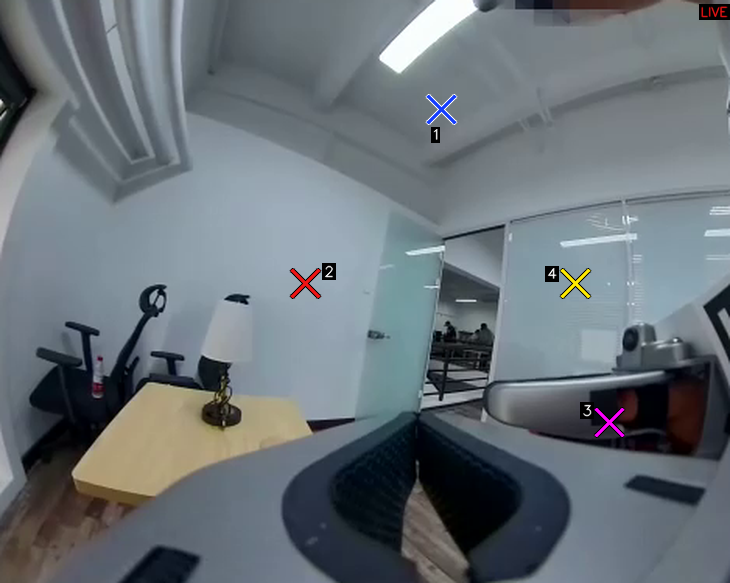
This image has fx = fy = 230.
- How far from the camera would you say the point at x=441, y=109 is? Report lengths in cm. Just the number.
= 212
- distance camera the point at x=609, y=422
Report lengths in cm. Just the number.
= 7
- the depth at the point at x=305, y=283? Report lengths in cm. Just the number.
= 205
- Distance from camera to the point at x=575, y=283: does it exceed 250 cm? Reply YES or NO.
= NO
